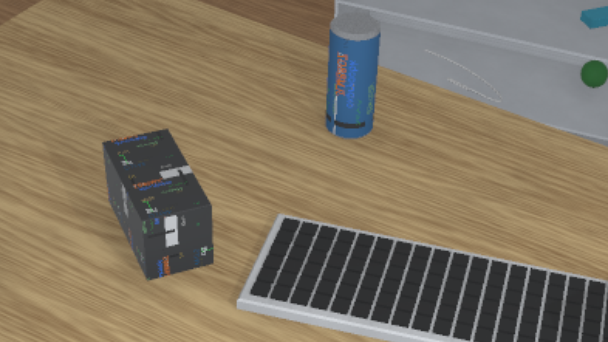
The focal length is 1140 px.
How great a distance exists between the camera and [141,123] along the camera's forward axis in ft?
4.21

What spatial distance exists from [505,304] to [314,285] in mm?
178

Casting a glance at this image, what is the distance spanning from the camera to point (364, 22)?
1208 millimetres

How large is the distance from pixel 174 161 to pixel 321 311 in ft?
0.68

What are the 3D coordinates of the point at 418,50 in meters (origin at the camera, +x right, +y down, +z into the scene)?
(0.242, -0.255, 2.424)

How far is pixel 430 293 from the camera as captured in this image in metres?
1.06

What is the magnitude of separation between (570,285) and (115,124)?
528mm

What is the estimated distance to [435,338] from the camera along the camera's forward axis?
39.92 inches

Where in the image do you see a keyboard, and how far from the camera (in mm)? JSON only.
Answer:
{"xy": [441, 299], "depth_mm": 1049}

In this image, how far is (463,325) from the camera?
3.356 ft

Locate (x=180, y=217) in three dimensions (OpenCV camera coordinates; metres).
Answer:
(-0.112, 0.042, 1.053)

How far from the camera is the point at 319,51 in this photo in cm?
141.1

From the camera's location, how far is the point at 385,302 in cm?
104.4

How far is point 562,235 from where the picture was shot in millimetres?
1151
